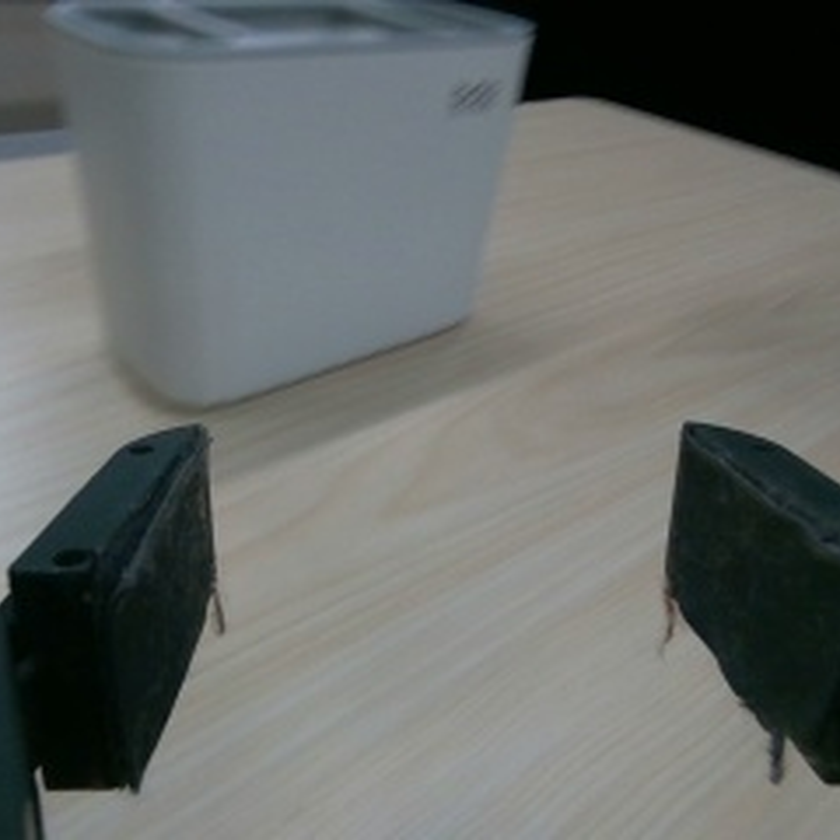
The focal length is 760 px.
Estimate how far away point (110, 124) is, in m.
0.204
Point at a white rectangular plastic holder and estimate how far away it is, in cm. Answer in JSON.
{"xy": [288, 127], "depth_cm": 21.1}
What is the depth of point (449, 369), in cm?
29.2
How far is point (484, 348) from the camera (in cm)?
30.8
